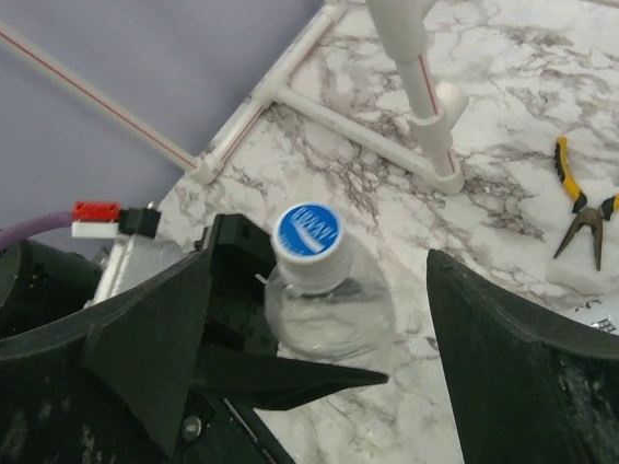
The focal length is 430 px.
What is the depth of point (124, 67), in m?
0.645
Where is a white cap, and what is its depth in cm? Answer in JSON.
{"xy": [310, 244], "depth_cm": 16.7}
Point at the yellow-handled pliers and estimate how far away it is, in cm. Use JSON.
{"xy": [588, 217], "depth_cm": 46.5}
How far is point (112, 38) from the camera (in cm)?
61.4
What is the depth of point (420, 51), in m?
0.324
